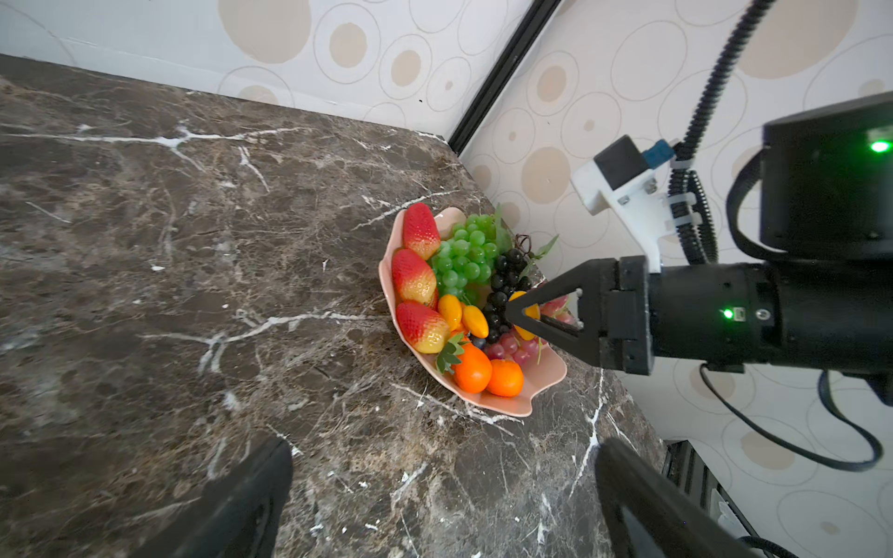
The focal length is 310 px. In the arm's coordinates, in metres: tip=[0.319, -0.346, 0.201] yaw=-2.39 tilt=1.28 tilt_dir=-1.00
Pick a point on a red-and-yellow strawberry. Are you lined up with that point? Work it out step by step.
Red-and-yellow strawberry: at (420, 227)
Spot straight below the gripper: (293, 538)
Error right in the picture ≈ 0.036 m
Error up in the picture ≈ 0.244 m
Picture right, in the arm's axes = (cos(yaw), sin(yaw)) = (cos(-2.39), sin(-2.39)) = (-0.731, -0.683)
Picture up, in the arm's axes = (-sin(yaw), cos(yaw)) = (0.683, -0.731)
Move = error right × picture right + error up × picture up = 0.036 × (-0.731, -0.683) + 0.244 × (0.683, -0.731) = (0.140, -0.203) m
Goal = tip + move = (0.319, -0.346) + (0.140, -0.203) = (0.459, -0.549) m
Length of the move = √(0.140² + (-0.203)²) = 0.247 m
Lined up (within 0.02 m)? 0.247 ≥ 0.02, so no
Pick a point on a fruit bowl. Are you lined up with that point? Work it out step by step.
Fruit bowl: at (544, 373)
Spot straight below the gripper: (293, 538)
Error right in the picture ≈ 0.218 m
Error up in the picture ≈ 0.145 m
Picture right, in the arm's axes = (cos(yaw), sin(yaw)) = (cos(-2.39), sin(-2.39)) = (-0.731, -0.683)
Picture up, in the arm's axes = (-sin(yaw), cos(yaw)) = (0.683, -0.731)
Move = error right × picture right + error up × picture up = 0.218 × (-0.731, -0.683) + 0.145 × (0.683, -0.731) = (-0.060, -0.255) m
Goal = tip + move = (0.319, -0.346) + (-0.060, -0.255) = (0.259, -0.601) m
Length of the move = √((-0.060)² + (-0.255)²) = 0.262 m
Lined up (within 0.02 m)? 0.262 ≥ 0.02, so no
